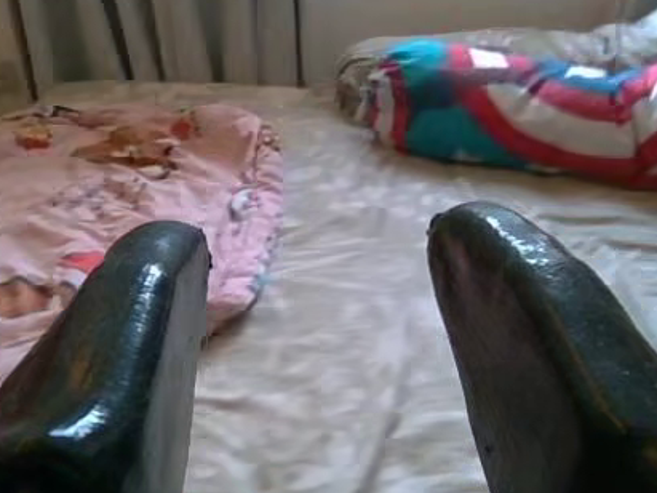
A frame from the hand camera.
<question>Say which is more distant from the camera: the spot at (234, 343) or the spot at (135, 245).</question>
<answer>spot at (234, 343)</answer>
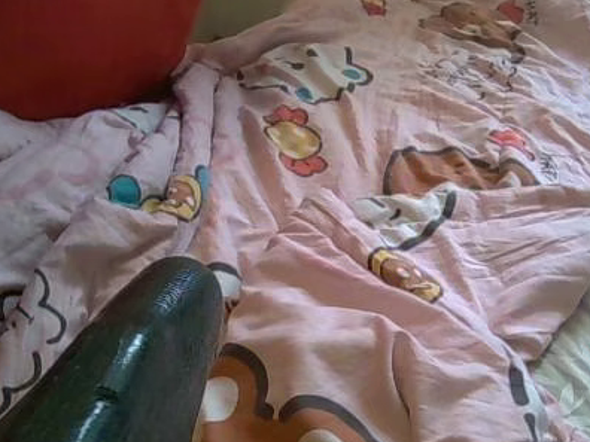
<question>Say which is more distant from the camera: the spot at (42, 93) or the spot at (215, 100).</question>
<answer>spot at (215, 100)</answer>
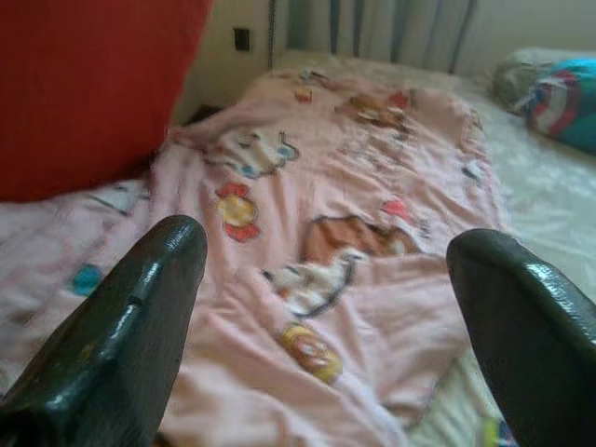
<question>Say which is more distant from the camera: the spot at (572, 313) or the spot at (379, 172).</question>
<answer>spot at (379, 172)</answer>
